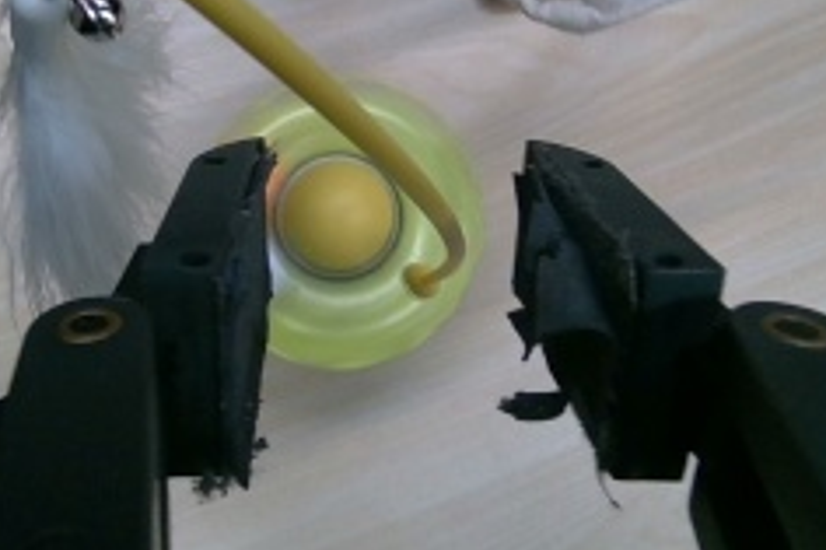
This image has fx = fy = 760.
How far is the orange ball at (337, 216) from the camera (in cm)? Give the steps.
Physical span ≈ 3.5 cm
Edge pixels: (337, 155), (337, 278)
Apparent span = 278 − 155 = 123 px
Depth = focal length × physical span / apparent span = 760 × 3.5 / 123 = 21.6 cm
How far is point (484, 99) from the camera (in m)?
0.296
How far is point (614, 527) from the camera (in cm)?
26.7
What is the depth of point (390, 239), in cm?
21.9
